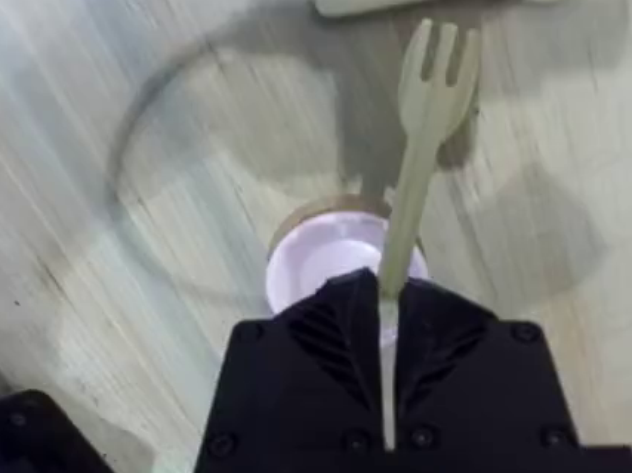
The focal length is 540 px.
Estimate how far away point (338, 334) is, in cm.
16.4
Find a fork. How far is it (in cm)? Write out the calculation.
Pixel: (435, 96)
Edges: (384, 294), (452, 23)
Size in pixels = √((452 - 384)² + (294 - 23)²) = 279 px
Actual size ≈ 9.7 cm
Distance from the camera = focal length × actual size / size in pixels = 540 × 9.7 / 279 = 18.8 cm
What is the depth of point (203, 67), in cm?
22.7
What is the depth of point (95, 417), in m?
0.306
